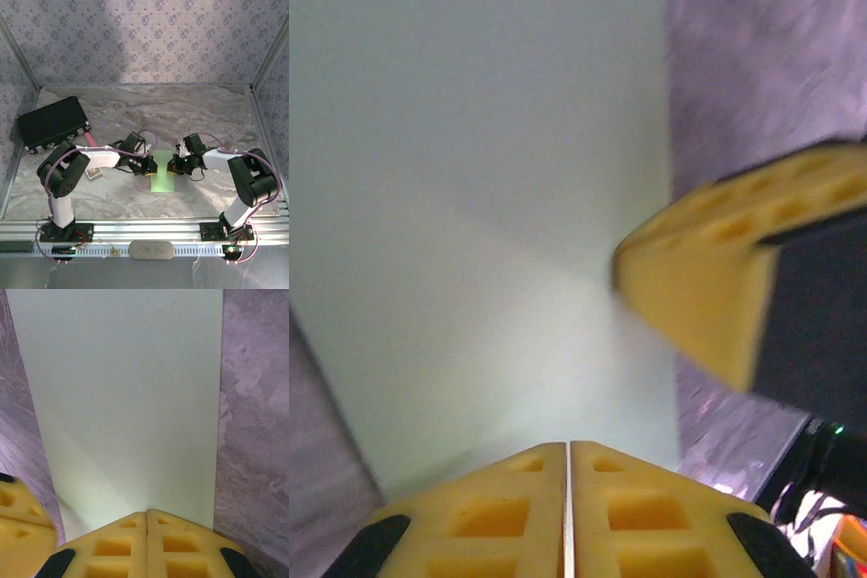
**Gripper needs to go left or right to reach the green paper seen at (458, 205)?**
left

**depth of the green paper seen at (458, 205)
Report lengths in m. No need to be exact.**
approx. 0.08 m

